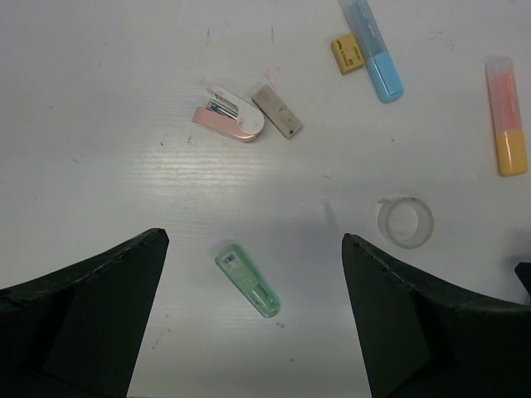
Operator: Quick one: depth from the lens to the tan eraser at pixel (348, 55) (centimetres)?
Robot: around 31.4 centimetres
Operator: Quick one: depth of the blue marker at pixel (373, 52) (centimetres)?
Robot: around 31.3 centimetres
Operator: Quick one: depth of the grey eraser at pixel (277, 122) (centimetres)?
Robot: around 31.7 centimetres
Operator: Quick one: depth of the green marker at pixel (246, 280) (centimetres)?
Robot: around 32.3 centimetres
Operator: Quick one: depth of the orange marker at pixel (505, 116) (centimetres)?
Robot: around 31.9 centimetres
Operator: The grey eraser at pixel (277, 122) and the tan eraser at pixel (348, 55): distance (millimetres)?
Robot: around 94 millimetres
